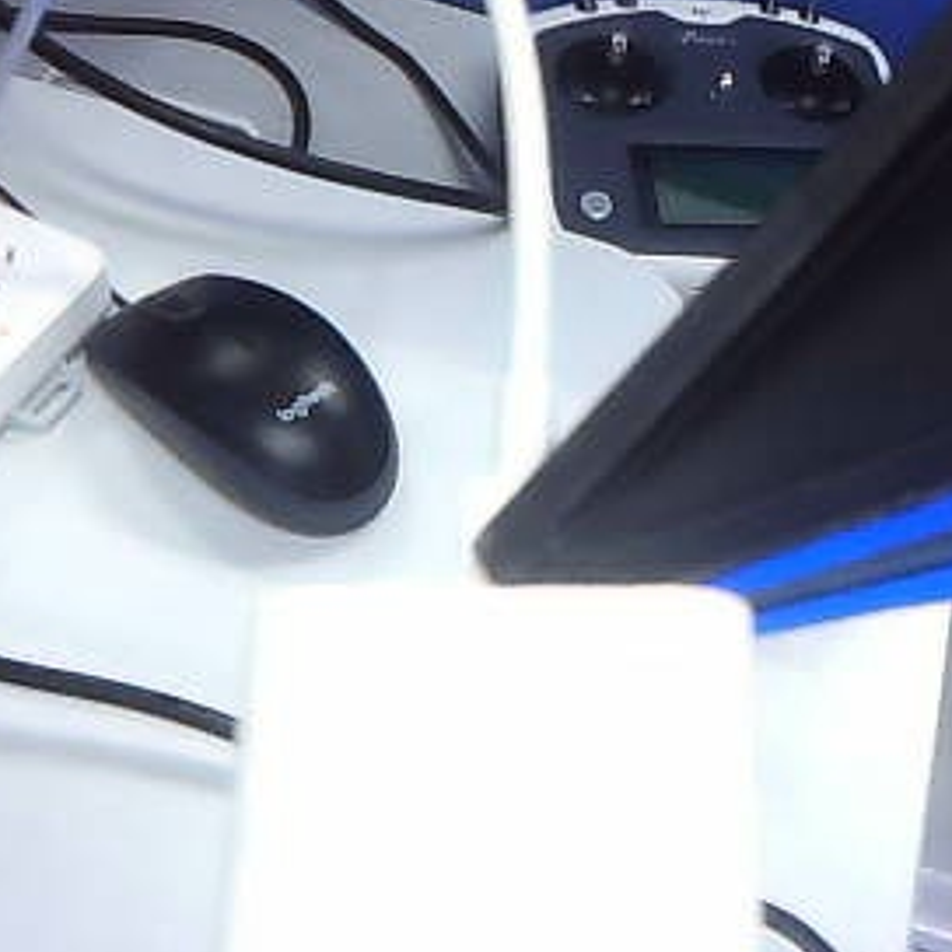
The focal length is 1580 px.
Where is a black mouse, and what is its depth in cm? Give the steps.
Pixel: (225, 369)
Opposite edges: (157, 294), (377, 514)
Span in the image = √((377 − 157)² + (514 − 294)²) = 311 px
Actual span ≈ 10.0 cm
Distance from the camera = focal length × actual span / span in the image = 1580 × 10.0 / 311 = 50.8 cm
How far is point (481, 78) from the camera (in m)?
0.728
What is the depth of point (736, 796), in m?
0.086
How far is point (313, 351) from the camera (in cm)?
48.5
